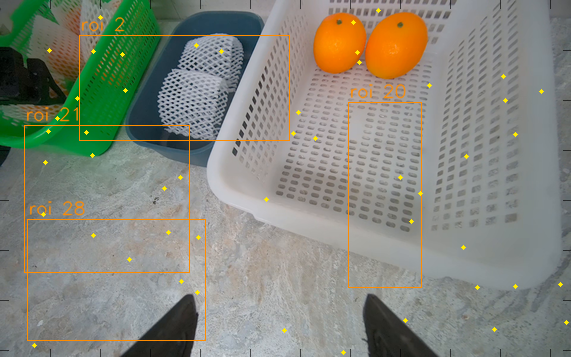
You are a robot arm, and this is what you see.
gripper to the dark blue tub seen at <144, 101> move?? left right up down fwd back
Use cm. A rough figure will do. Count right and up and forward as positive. [-20, 6, 26]
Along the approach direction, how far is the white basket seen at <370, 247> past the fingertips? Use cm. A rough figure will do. 5
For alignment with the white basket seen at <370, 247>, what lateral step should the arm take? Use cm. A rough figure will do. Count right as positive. 7
